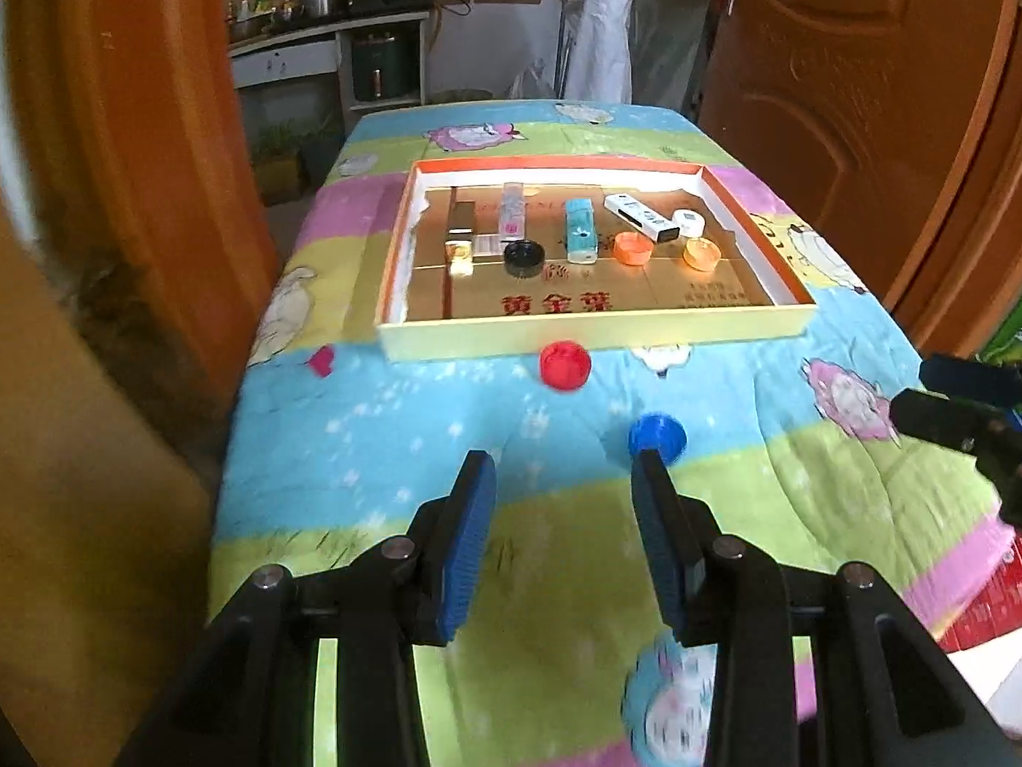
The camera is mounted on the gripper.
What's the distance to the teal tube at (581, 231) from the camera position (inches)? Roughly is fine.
13 inches
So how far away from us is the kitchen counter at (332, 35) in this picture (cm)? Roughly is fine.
118 centimeters
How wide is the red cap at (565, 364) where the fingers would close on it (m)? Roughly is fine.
0.03 meters
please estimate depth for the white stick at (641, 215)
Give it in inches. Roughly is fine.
15 inches
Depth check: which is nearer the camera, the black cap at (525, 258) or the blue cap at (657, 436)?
the blue cap
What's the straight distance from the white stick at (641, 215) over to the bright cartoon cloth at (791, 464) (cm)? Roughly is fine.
24 centimeters
